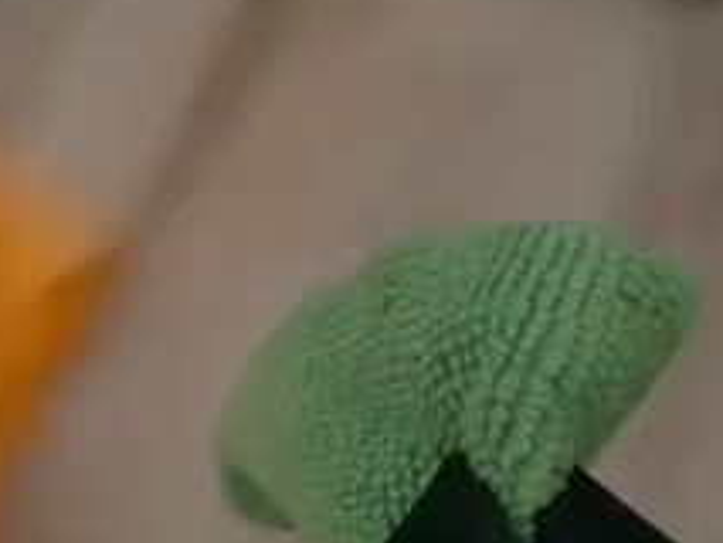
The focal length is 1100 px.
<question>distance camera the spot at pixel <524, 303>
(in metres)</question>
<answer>0.116 metres</answer>
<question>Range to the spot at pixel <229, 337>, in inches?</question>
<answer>12.8 inches</answer>
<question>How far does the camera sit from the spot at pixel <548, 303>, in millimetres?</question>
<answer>114 millimetres</answer>
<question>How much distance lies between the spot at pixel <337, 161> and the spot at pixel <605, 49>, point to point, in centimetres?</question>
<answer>10.8 centimetres</answer>
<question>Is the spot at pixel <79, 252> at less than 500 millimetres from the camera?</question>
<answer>yes</answer>
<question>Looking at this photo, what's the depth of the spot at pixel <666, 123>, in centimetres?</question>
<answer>37.8 centimetres</answer>
